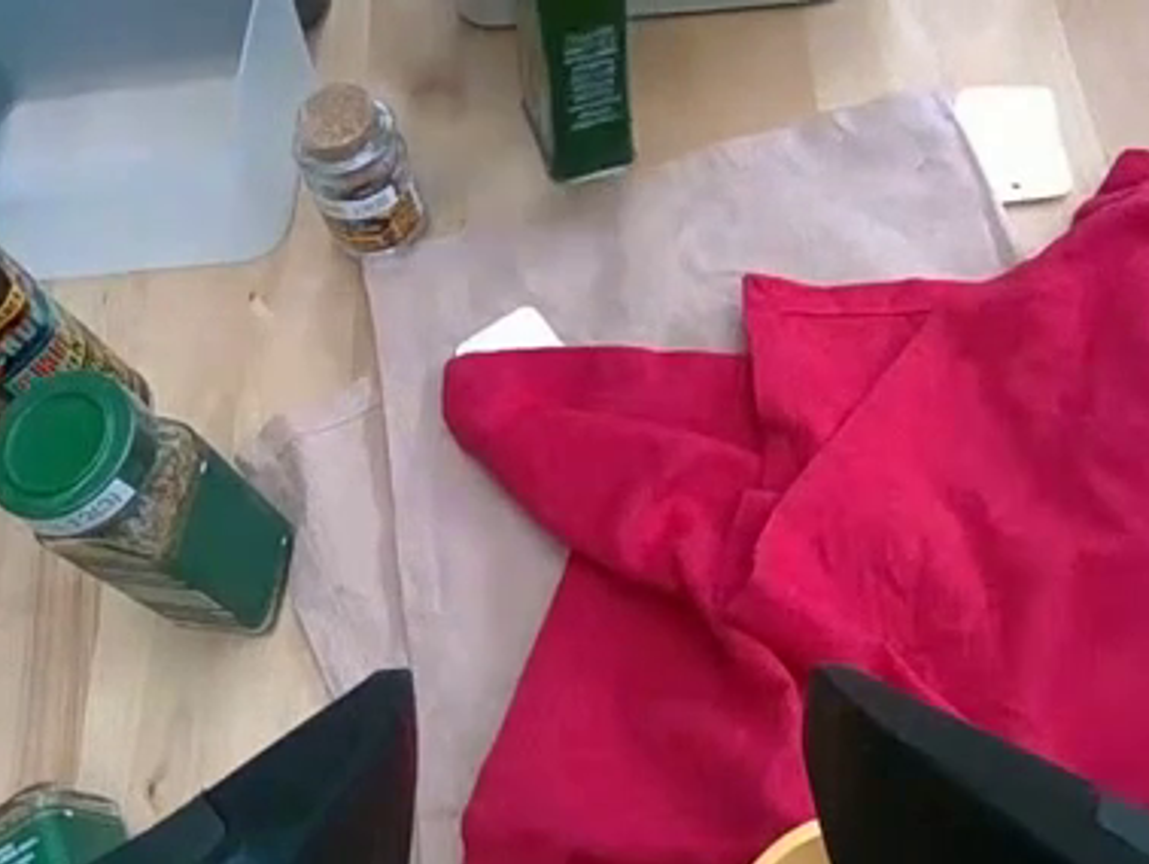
Check this for me: is the green-lidded jar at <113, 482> wider than 0.035 metres? -> Yes
For the beige cloth at <837, 199> to end up at the green-lidded jar, does it shift right or left? -> Left
Judging by the image, which way, down or up, should the green-lidded jar go to reach the beige cloth at <837, 199>? -> Up
